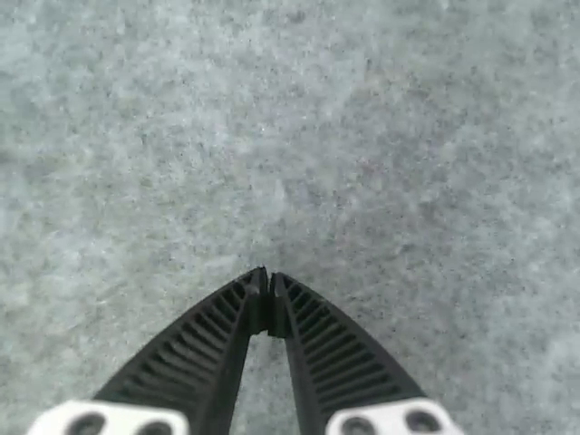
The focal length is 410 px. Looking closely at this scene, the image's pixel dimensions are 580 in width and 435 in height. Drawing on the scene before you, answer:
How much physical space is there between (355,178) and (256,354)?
0.07 m

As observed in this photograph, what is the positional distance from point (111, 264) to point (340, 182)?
0.08 m

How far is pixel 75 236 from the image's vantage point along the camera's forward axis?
0.14m

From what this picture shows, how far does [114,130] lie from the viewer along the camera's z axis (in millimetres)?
138

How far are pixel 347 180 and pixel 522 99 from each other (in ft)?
0.22

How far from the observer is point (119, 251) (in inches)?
5.30

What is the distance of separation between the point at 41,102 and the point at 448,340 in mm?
158

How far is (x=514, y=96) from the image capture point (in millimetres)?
143

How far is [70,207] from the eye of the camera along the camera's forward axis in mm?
136

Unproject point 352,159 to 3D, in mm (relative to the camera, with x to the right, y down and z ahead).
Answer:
(18, -20, 140)

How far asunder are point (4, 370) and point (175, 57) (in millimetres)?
117

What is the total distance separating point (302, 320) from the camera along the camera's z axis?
110 millimetres

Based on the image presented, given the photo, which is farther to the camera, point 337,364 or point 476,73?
point 476,73

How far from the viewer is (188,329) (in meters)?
0.10

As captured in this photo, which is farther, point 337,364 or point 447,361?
point 447,361

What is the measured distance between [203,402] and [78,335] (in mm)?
74

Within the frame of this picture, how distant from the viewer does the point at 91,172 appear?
137 mm

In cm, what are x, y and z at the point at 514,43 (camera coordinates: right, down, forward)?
(7.6, -6.2, 14.5)

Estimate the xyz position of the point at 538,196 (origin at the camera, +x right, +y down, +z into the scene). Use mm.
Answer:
(82, -8, 140)

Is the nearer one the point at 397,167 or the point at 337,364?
the point at 337,364

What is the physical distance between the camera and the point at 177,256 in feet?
0.44
